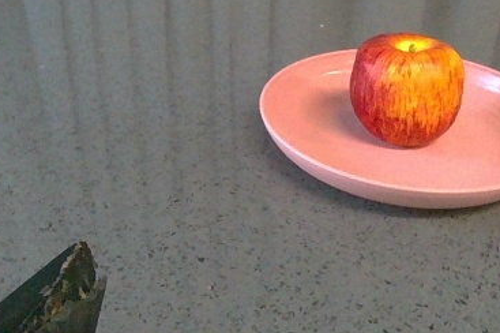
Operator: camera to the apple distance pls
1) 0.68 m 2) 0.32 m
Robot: 2
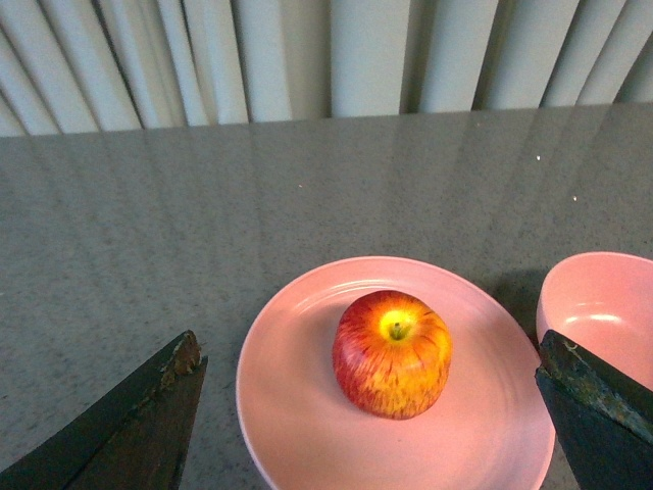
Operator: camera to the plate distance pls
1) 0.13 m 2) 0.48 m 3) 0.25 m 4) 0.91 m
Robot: 3
